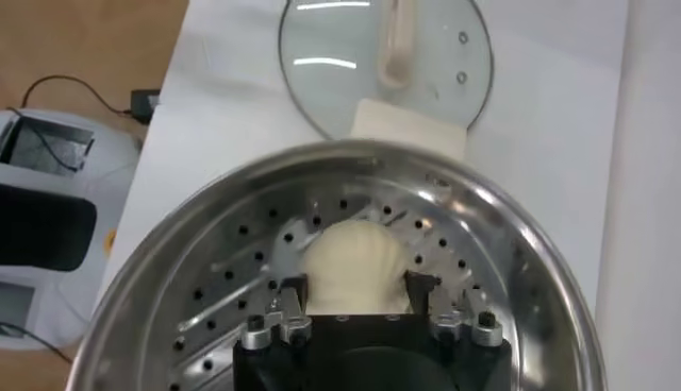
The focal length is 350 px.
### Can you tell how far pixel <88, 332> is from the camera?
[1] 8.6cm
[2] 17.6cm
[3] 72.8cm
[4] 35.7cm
[2] 17.6cm

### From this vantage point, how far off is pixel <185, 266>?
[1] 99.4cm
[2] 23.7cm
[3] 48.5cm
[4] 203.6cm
[2] 23.7cm

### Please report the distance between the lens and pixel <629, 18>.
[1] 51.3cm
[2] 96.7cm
[1] 51.3cm

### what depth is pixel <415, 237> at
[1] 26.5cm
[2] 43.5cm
[1] 26.5cm

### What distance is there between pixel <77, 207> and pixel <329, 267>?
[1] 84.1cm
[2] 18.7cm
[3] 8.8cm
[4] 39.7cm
[1] 84.1cm

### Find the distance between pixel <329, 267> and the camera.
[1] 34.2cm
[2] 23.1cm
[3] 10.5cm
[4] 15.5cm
[2] 23.1cm

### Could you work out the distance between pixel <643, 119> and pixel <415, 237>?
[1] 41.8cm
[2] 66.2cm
[1] 41.8cm

